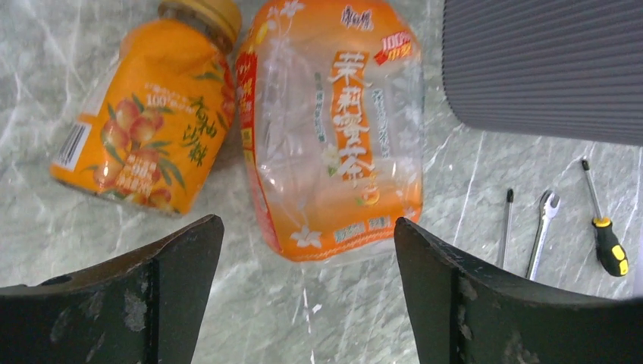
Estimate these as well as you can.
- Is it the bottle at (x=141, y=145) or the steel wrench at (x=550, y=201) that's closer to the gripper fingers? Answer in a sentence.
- Of the bottle at (x=141, y=145) and the steel wrench at (x=550, y=201), the fingers are closer to the bottle.
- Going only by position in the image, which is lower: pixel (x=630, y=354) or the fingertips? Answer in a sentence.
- In the image, pixel (x=630, y=354) appears lower than the fingertips.
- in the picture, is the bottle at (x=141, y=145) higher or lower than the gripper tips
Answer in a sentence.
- In the picture, the bottle at (x=141, y=145) appears higher than the gripper tips.
